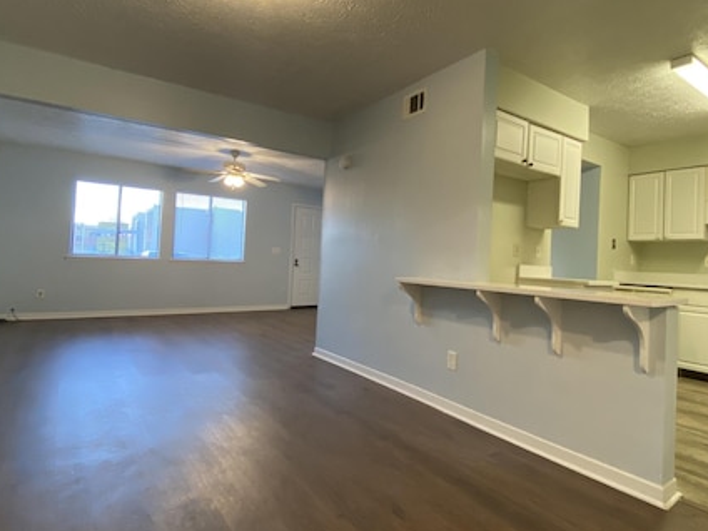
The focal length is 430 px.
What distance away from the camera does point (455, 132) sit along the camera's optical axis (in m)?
3.08

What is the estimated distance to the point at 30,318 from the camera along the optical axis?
277 inches

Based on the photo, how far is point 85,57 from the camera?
350 centimetres

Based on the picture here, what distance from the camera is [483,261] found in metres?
2.92

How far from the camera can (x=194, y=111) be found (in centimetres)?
398

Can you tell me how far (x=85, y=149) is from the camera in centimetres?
687

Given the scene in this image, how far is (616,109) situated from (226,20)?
3406mm

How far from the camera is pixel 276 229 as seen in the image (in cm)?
871

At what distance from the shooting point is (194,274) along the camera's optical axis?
807 centimetres

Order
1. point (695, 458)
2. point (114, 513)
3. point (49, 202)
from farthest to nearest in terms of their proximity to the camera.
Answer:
1. point (49, 202)
2. point (695, 458)
3. point (114, 513)

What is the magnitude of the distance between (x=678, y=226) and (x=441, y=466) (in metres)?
4.13

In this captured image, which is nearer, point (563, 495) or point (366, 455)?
point (563, 495)

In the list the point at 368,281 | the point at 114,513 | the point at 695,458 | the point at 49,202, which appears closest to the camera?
the point at 114,513

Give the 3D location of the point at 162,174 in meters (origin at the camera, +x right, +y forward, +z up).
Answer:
(-3.18, 7.73, 1.58)

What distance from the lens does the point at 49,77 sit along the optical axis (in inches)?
136

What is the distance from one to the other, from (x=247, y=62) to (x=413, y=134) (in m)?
1.39

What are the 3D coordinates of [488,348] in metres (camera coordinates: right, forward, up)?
(0.94, 2.87, -0.56)

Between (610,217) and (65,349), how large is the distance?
249 inches

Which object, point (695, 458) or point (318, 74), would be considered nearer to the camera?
point (695, 458)

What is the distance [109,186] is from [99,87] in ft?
13.9

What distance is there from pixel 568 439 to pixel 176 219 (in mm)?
7236

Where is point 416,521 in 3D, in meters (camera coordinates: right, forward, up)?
(0.28, 1.87, -1.09)

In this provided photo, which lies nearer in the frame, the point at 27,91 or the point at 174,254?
the point at 27,91
